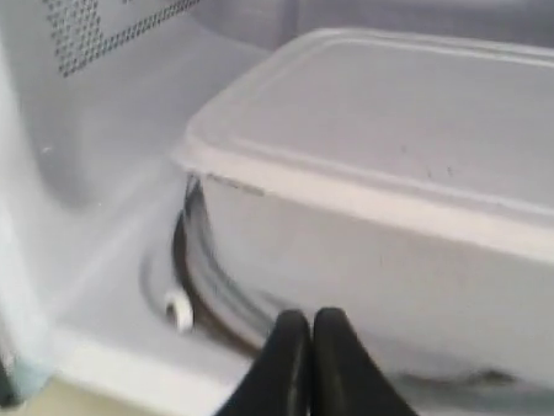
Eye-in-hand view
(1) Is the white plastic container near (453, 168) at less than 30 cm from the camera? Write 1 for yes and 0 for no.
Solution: 1
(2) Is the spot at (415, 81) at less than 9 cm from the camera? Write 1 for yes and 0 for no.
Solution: 0
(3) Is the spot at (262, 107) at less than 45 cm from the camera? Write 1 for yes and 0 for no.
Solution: 1
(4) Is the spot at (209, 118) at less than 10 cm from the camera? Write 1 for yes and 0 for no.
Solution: 0
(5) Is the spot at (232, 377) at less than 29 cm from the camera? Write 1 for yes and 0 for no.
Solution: 1
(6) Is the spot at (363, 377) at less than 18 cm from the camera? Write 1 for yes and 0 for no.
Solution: 1
